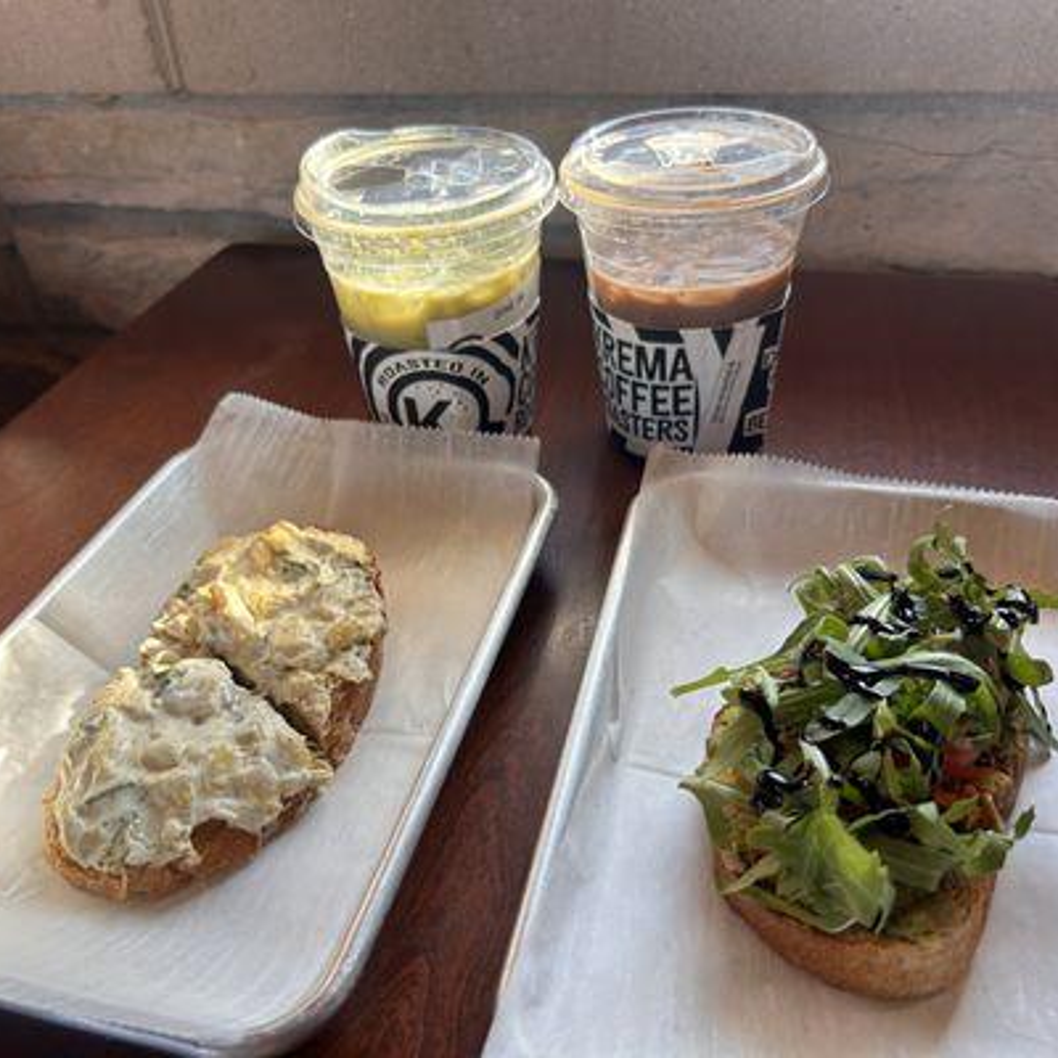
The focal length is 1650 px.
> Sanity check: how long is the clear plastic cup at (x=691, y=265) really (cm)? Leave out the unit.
12.6
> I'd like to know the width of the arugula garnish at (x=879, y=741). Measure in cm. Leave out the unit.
10.8
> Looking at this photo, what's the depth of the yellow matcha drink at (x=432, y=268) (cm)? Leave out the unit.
63.3
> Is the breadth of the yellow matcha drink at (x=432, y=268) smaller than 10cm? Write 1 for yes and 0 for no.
1
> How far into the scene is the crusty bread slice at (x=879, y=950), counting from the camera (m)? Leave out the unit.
0.481
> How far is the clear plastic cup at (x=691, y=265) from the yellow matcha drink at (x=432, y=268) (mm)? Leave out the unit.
99
